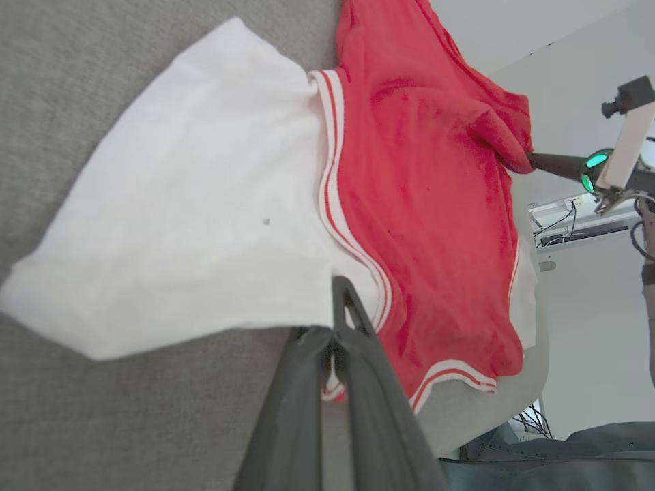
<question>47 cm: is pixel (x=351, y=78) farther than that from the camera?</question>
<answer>no</answer>
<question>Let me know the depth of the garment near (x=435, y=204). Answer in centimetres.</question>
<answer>approximately 24.5 cm</answer>
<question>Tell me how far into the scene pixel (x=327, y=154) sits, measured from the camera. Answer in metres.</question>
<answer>approximately 0.174 m</answer>
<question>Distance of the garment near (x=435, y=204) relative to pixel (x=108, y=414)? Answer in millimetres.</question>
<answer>approximately 220 mm</answer>
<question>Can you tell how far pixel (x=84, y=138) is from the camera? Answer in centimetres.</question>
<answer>approximately 10.5 cm</answer>
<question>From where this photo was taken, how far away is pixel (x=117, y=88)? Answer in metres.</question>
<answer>approximately 0.112 m</answer>
